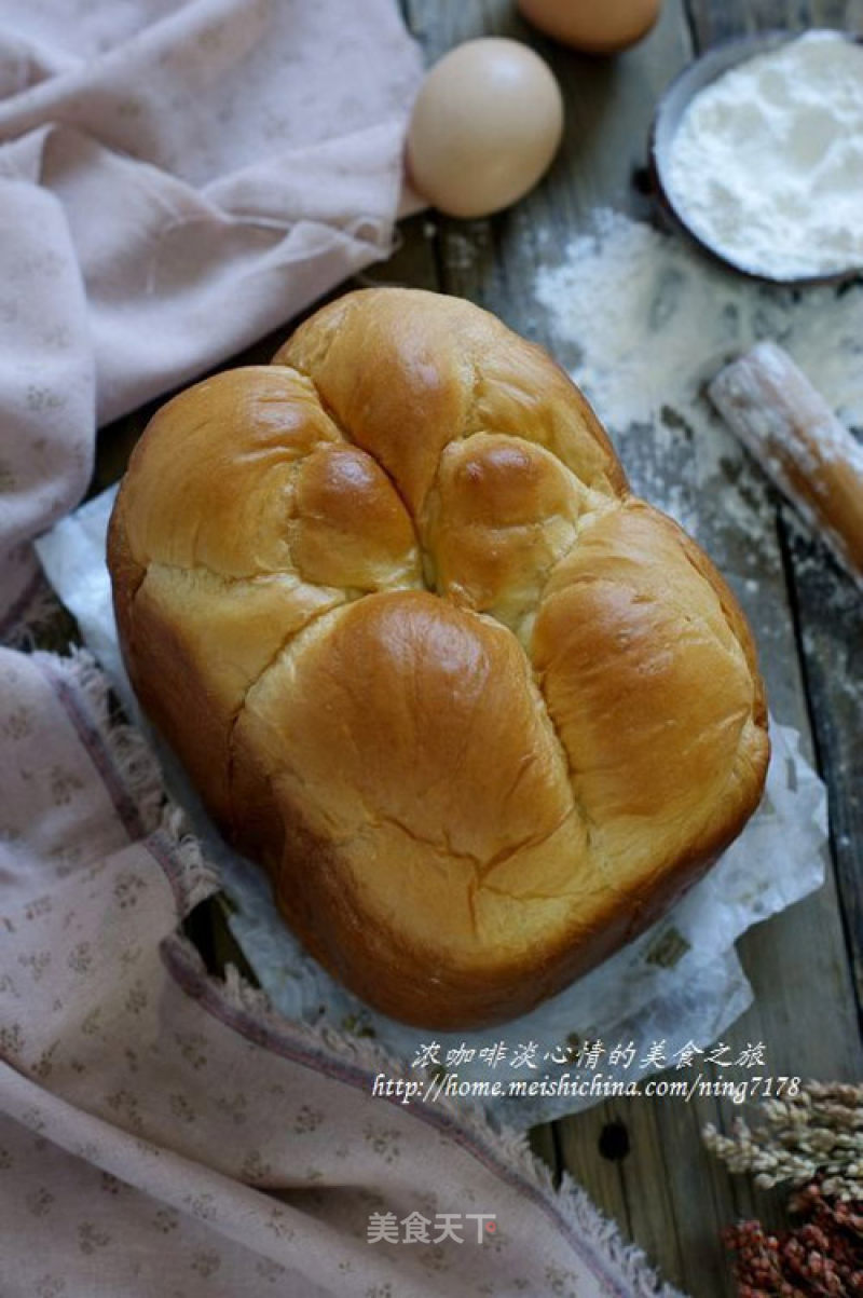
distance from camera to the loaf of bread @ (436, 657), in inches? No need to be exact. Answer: 23in.
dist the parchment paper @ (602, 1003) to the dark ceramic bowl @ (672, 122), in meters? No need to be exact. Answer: 0.28m.
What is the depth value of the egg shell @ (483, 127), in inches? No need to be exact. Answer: 27in.
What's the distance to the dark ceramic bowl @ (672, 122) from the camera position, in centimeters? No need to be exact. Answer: 71cm.
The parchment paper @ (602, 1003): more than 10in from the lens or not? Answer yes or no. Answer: Yes.
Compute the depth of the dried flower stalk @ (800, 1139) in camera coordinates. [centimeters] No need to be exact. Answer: 65cm.
